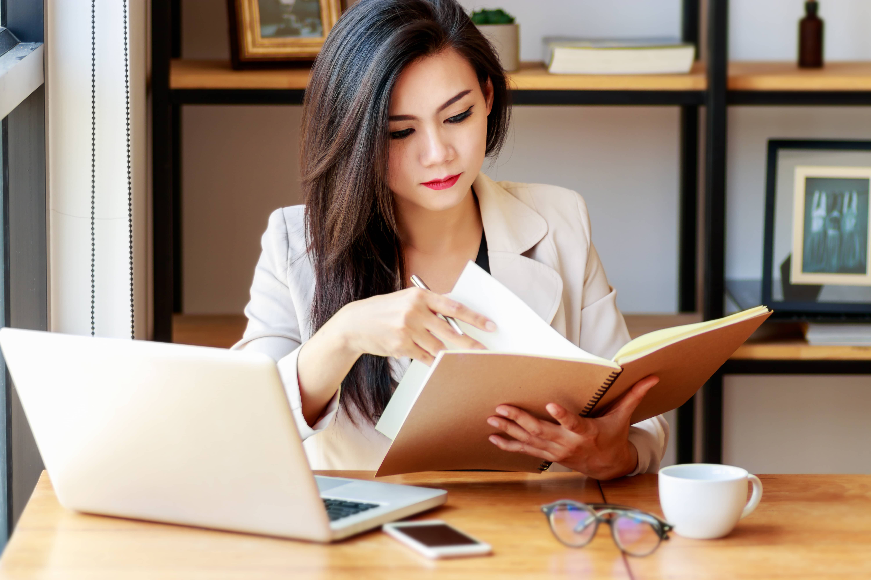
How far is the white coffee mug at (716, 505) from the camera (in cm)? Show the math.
Edges: (659, 495), (761, 495)
Real size across the view ≈ 11.0 cm
Size in pixels = 761 - 659 = 102 px
Focal length ≈ 2650 px
Depth = focal length * real size / size in pixels = 2650 * 11.0 / 102 = 285.8 cm
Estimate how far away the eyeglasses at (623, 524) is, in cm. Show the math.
Edges: (541, 509), (672, 528)
Real size across the view ≈ 14.0 cm
Size in pixels = sqrt((672 - 541)^2 + (528 - 509)^2) = 132 px
Depth = focal length * real size / size in pixels = 2650 * 14.0 / 132 = 281.1 cm
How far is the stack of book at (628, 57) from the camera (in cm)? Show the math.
Edges: (545, 55), (694, 55)
Real size across the view ≈ 22.1 cm
Size in pixels = 694 - 545 = 149 px
Depth = focal length * real size / size in pixels = 2650 * 22.1 / 149 = 393.1 cm
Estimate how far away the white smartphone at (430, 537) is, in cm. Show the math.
Edges: (383, 526), (491, 550)
Real size across the view ≈ 11.8 cm
Size in pixels = sqrt((491 - 383)^2 + (550 - 526)^2) = 111 px
Depth = focal length * real size / size in pixels = 2650 * 11.8 / 111 = 281.7 cm
